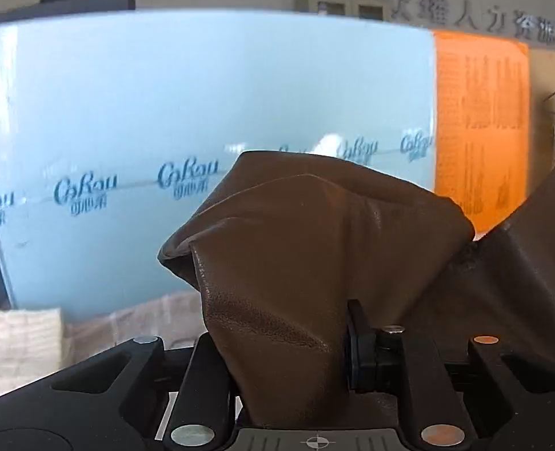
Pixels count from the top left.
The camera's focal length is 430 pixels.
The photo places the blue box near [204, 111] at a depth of 34 centimetres.
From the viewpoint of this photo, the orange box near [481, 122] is 53 centimetres away.
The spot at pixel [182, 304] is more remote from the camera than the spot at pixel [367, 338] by 25 centimetres.
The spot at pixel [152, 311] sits 34 centimetres from the camera.
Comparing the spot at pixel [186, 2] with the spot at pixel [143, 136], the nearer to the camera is the spot at pixel [143, 136].
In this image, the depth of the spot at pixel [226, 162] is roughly 36 centimetres.
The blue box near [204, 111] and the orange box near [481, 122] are 39 centimetres apart.
